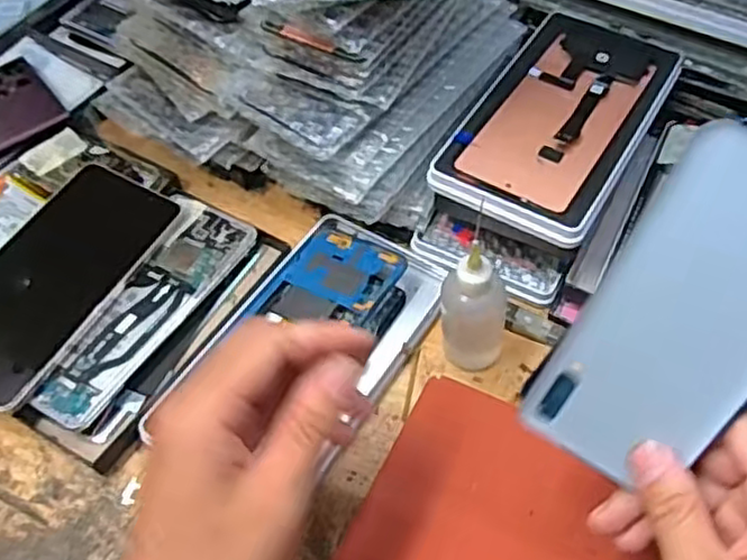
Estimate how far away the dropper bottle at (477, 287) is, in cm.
39.4
